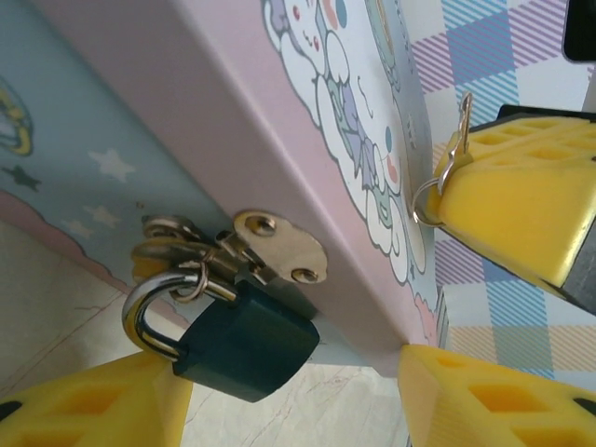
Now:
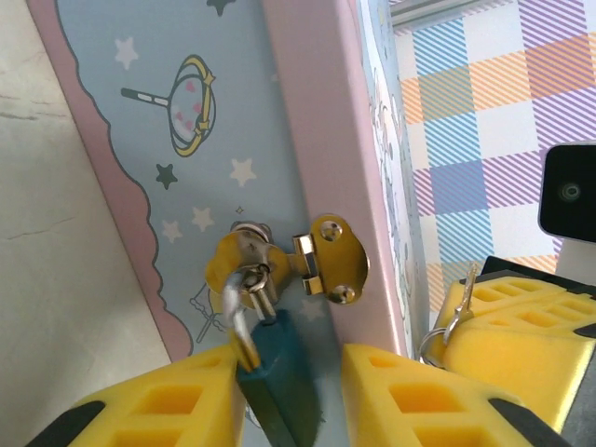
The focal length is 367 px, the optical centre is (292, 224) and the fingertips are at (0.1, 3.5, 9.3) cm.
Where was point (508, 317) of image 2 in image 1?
[515, 156]
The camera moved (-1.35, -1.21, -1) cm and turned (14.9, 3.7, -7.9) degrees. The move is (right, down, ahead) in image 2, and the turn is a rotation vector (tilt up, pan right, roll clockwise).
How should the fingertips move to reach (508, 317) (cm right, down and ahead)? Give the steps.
In image 1: (515, 156)
Lens distortion: small
With the camera's turn undone = (515, 156) rotated by (-14.9, -3.7, 7.9) degrees = (483, 281)
Disparity in y = 281 − 317 = -36 px
Pixels from centre = 281 − 224 = 57 px
Depth = (focal length × move down − pixels from centre × move ahead) ÷ disparity = (367 × (-1.21) − 57 × (-1)) ÷ (-36) = (-444.07 − (-57)) ÷ (-36) = -387.07 ÷ (-36) = 10.8 cm
Right of the camera = (x − centre x) × depth ÷ focal length = (508 − 292) × 10.8 ÷ 367 = 6.4 cm
Down from the camera = (y − centre y) × depth ÷ focal length = (317 − 224) × 10.8 ÷ 367 = 2.7 cm
Offset = (right, down, depth) − fingertips = (6.4, 2.7, 10.8) − (0.1, 3.5, 9.3) = (6.3, -0.8, 1.5) cm
Would the fingertips close on that exact spot? no
